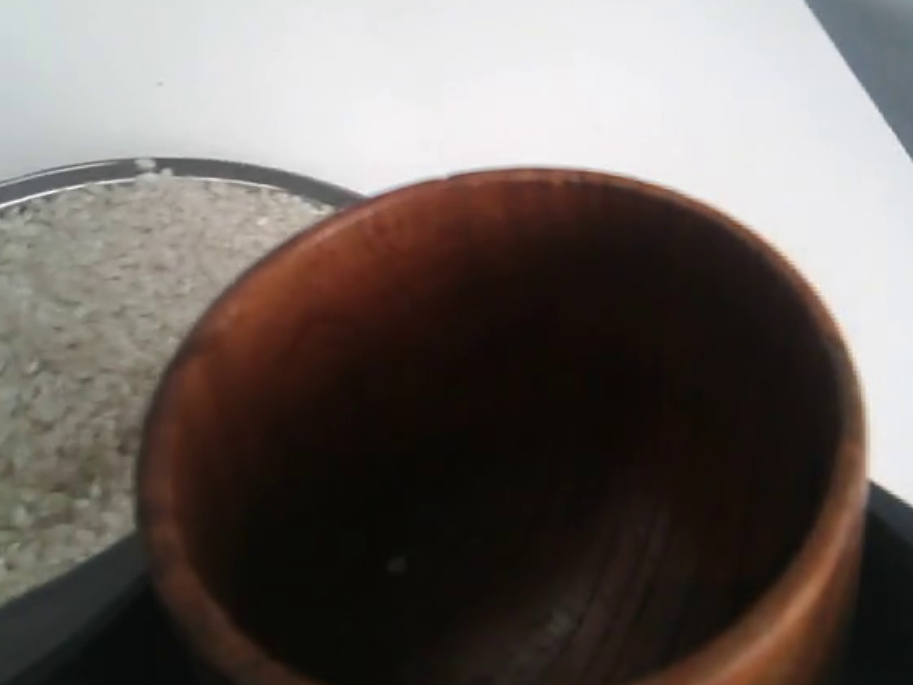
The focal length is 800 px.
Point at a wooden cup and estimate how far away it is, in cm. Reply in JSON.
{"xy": [504, 473], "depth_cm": 13.2}
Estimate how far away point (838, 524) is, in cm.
7.1
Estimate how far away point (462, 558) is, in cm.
12.9
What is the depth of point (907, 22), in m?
0.63
